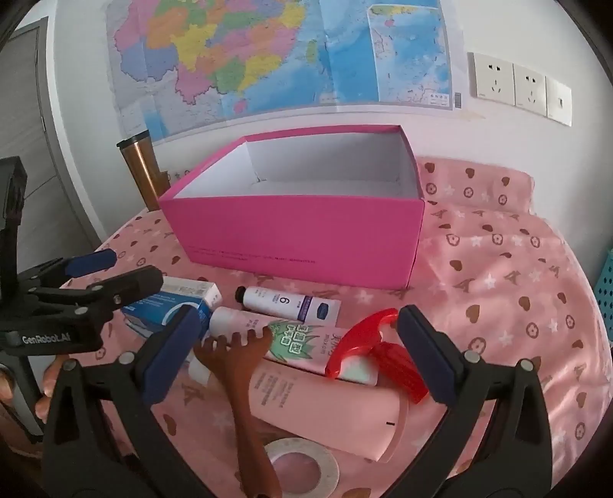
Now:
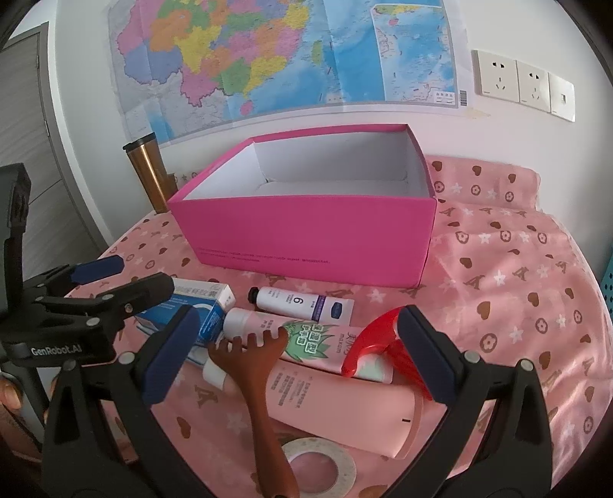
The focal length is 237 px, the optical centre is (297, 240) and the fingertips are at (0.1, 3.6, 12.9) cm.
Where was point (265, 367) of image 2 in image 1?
[249, 366]
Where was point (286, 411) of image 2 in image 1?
[269, 410]
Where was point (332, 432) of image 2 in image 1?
[316, 433]
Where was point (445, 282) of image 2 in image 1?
[434, 284]
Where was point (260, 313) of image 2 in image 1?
[246, 312]
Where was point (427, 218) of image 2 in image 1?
[415, 220]
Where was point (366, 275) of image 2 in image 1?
[353, 276]
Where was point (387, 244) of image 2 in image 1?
[378, 247]
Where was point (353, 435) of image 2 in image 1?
[336, 437]
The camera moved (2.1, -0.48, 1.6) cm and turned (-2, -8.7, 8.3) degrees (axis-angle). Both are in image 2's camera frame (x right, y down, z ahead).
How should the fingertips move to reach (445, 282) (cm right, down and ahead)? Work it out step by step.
Match in image 1: (434, 284)
Lens distortion: too large to triangulate
Estimated depth ≈ 20.1 cm
Right of the camera ≈ 15.0 cm
Down from the camera ≈ 4.2 cm
Offset = (right, down, depth) − fingertips = (15.0, 4.2, 20.1) − (0.1, 3.6, 12.9) = (14.9, 0.6, 7.2) cm
Would the fingertips close on that exact spot? no
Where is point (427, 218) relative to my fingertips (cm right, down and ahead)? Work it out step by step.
Match in image 1: (415, 220)
Lens distortion: too large to triangulate
Estimated depth ≈ 16.1 cm
Right of the camera ≈ 10.0 cm
Down from the camera ≈ -1.7 cm
Offset = (right, down, depth) − fingertips = (10.0, -1.7, 16.1) − (0.1, 3.6, 12.9) = (9.9, -5.3, 3.2) cm
Would the fingertips close on that exact spot? no
